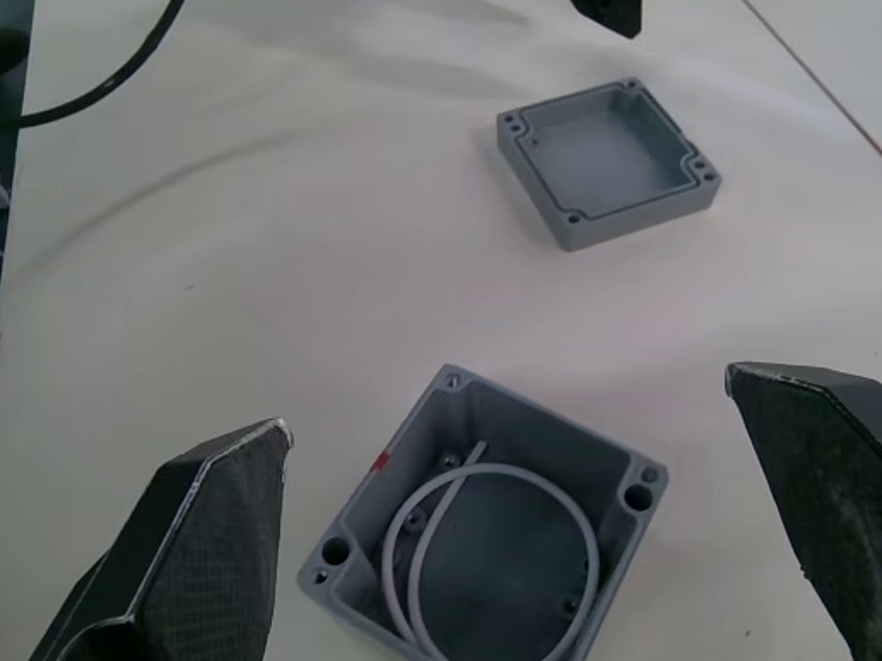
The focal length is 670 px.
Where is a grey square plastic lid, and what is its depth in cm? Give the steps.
Pixel: (607, 168)
Endpoints: (523, 187), (684, 135)
Apparent span = √((684 − 523)² + (187 − 135)²) = 169 px
Real span ≈ 7.8 cm
Depth = focal length × real span / apparent span = 670 × 7.8 / 169 = 30.9 cm
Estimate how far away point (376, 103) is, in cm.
32.4
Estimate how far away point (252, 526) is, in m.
0.087
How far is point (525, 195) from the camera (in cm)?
29.3
